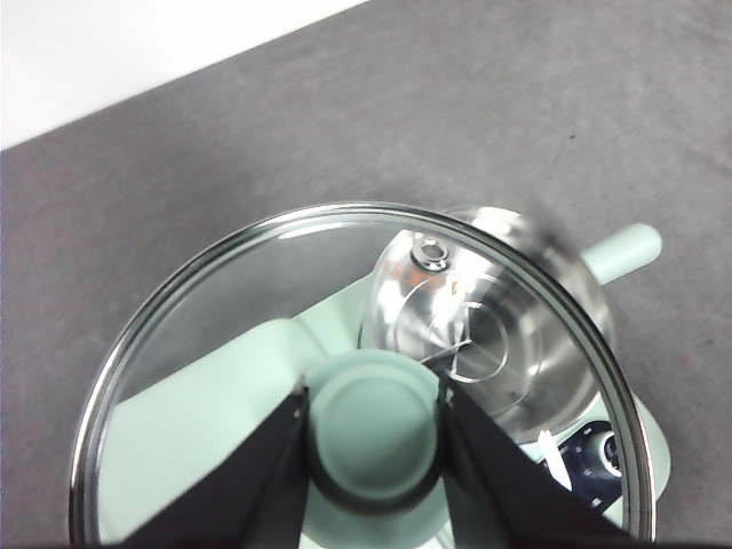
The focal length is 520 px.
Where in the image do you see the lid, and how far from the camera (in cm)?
(x=230, y=297), 45.0 centimeters

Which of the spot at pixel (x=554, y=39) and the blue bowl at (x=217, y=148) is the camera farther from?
I don't see any blue bowl in this image.

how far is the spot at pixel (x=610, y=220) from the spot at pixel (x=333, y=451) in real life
50.4 centimeters

